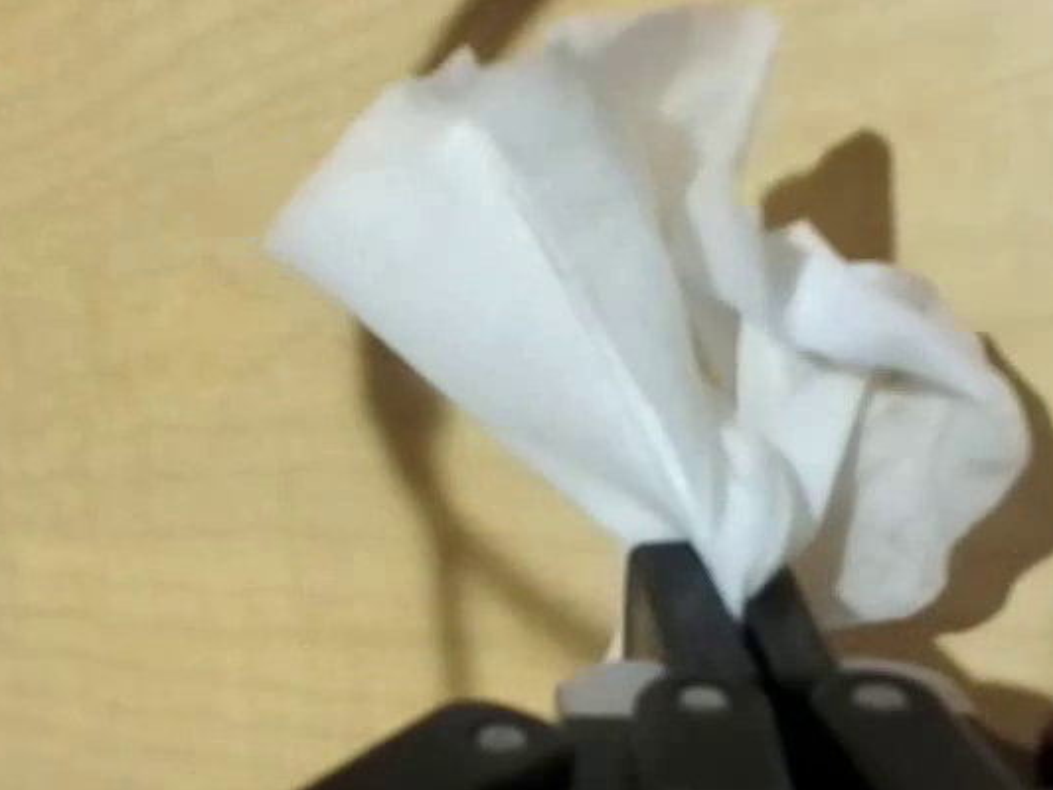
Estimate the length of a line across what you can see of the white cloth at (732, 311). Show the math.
True span ≈ 7.9 cm
Opposite edges: (441, 71), (982, 518)
Span in pixels = √((982 - 441)² + (518 - 71)²) = 702 px
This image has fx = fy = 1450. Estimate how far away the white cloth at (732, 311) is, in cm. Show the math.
Depth = focal length × true span / span in pixels = 1450 × 7.9 / 702 = 16.3 cm
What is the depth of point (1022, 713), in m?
0.189
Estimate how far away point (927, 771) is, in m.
0.118
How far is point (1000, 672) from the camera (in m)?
0.190
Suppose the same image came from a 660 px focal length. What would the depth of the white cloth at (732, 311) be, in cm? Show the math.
Depth = focal length × true span / span in pixels = 660 × 7.9 / 702 = 7.4 cm
